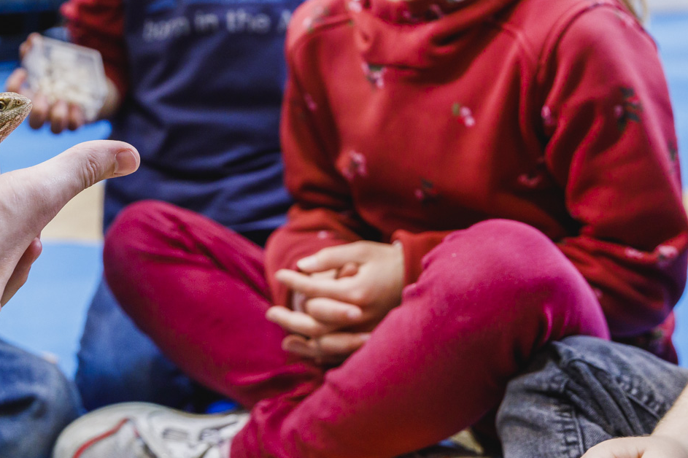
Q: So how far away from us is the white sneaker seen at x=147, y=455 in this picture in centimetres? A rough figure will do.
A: 110 cm.
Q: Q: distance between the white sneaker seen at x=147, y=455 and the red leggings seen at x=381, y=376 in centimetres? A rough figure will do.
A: 24 cm.
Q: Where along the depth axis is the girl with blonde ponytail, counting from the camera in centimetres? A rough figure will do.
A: 112 cm.
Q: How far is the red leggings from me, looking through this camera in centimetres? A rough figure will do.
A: 99 cm.
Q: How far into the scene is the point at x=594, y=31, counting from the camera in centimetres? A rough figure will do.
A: 104 cm.
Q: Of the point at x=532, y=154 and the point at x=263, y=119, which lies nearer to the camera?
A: The point at x=532, y=154.
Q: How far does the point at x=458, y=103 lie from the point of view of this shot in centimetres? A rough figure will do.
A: 110 cm.
